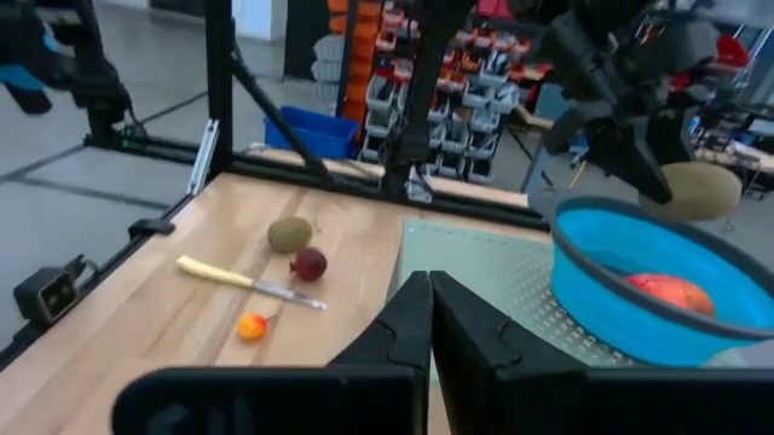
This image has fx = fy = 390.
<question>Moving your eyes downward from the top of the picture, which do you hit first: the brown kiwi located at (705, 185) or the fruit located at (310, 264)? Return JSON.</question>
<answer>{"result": "the brown kiwi"}</answer>
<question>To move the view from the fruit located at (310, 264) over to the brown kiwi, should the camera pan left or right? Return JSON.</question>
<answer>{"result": "right"}</answer>
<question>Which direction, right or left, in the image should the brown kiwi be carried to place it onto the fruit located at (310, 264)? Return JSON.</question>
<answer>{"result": "left"}</answer>
